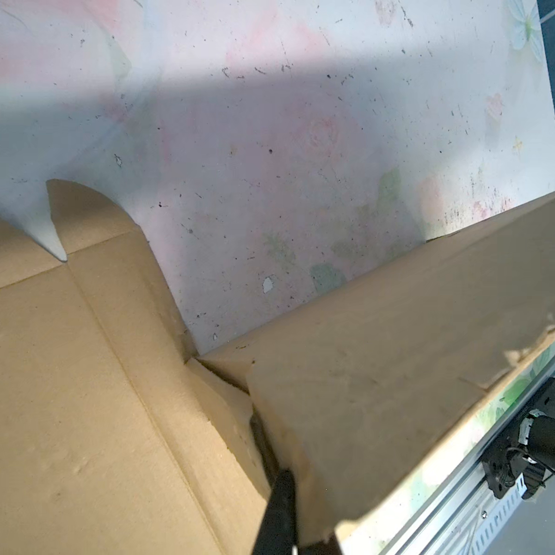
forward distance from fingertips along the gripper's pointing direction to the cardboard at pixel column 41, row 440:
8.2 cm.
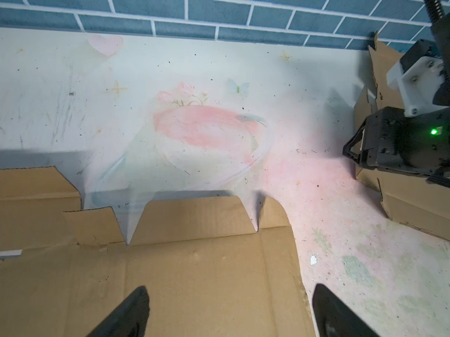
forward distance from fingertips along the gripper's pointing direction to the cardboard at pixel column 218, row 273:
9.7 cm.
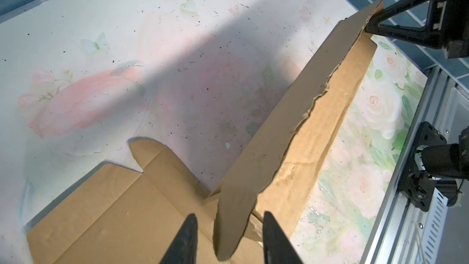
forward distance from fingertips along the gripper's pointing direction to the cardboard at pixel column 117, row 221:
11.5 cm.
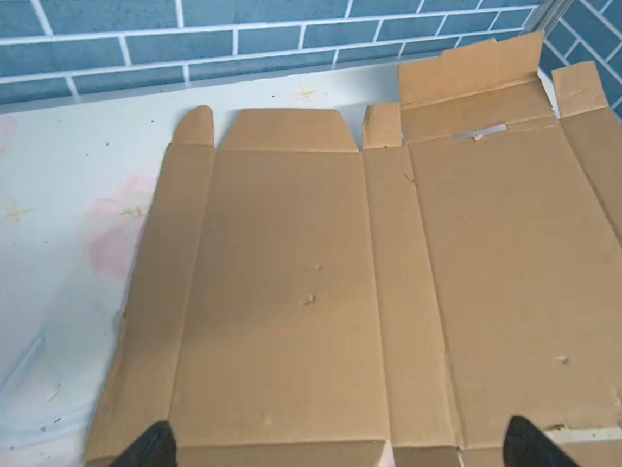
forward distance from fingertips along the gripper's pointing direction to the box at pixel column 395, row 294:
19.8 cm.
